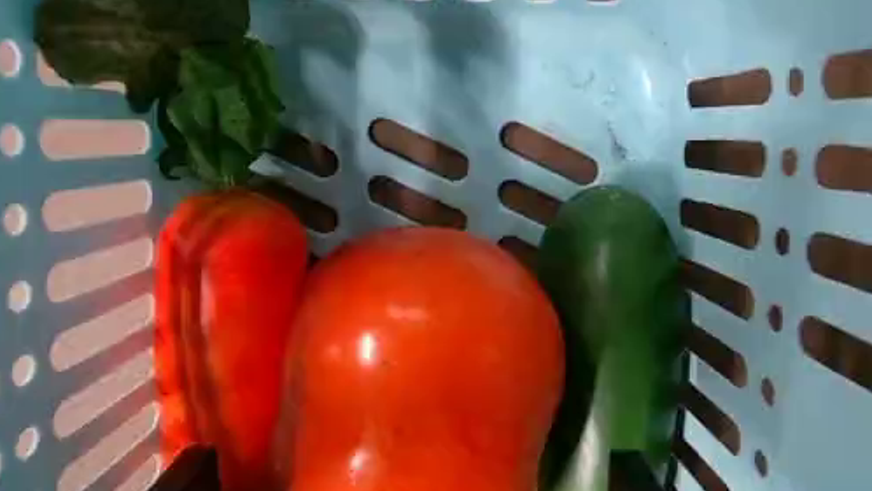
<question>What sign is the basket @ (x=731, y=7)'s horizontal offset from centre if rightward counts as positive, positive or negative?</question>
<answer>Positive.</answer>
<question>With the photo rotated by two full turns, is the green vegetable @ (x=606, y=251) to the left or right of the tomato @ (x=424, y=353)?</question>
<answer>Right.</answer>
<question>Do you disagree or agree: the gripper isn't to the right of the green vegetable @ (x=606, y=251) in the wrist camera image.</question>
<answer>Agree.</answer>
